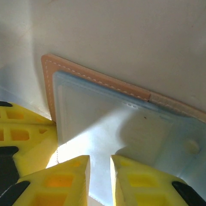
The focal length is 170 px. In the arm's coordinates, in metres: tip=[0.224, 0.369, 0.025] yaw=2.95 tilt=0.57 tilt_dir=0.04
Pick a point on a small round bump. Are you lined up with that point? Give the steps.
Small round bump: at (191, 145)
Going straight down, the gripper lands at: (105, 157)
Gap right in the picture ≈ 0.038 m
Gap up in the picture ≈ 0.030 m
Picture right, in the arm's axes = (cos(yaw), sin(yaw)) = (cos(2.95), sin(2.95)) = (-0.982, 0.190)
Picture up, in the arm's axes = (-sin(yaw), cos(yaw)) = (-0.190, -0.982)
Move = gap right × picture right + gap up × picture up = 0.038 × (-0.982, 0.190) + 0.030 × (-0.190, -0.982) = (-0.043, -0.022) m
New position = tip + move = (0.224, 0.369) + (-0.043, -0.022) = (0.181, 0.347) m
Length of the move = √((-0.043)² + (-0.022)²) = 0.048 m
Lined up (within 0.02 m)? 0.048 ≥ 0.02, so no
